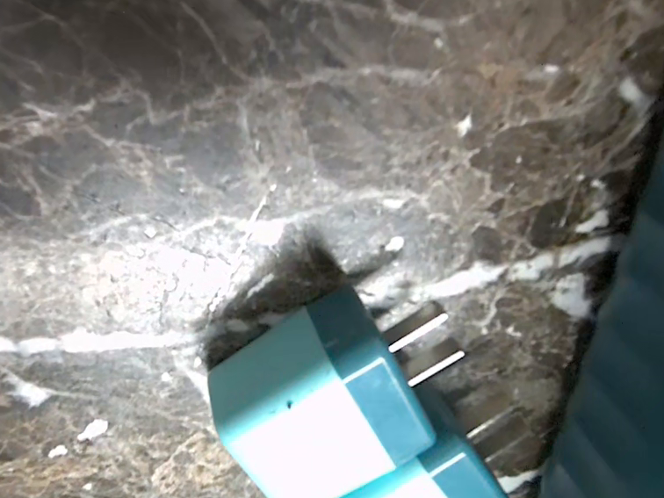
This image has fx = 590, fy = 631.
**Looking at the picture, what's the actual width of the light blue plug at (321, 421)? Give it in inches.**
Probably around 1.7 in.

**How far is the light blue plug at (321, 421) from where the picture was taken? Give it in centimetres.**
Close to 13.7 cm.

